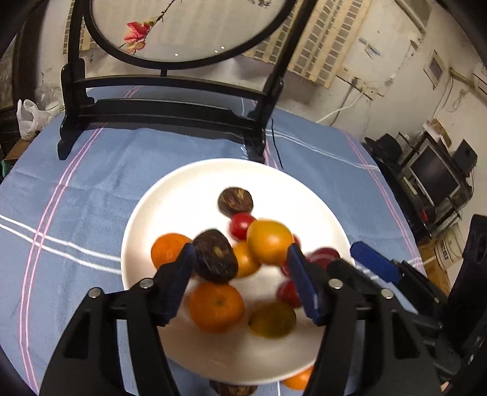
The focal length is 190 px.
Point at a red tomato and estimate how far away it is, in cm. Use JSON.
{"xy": [240, 221], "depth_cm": 19.1}
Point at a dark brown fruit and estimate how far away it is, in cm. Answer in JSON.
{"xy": [217, 264], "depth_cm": 13.2}
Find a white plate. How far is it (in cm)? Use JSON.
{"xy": [180, 204], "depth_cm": 20.5}
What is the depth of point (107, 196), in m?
0.188
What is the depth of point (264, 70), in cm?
77.7
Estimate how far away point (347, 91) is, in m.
0.838
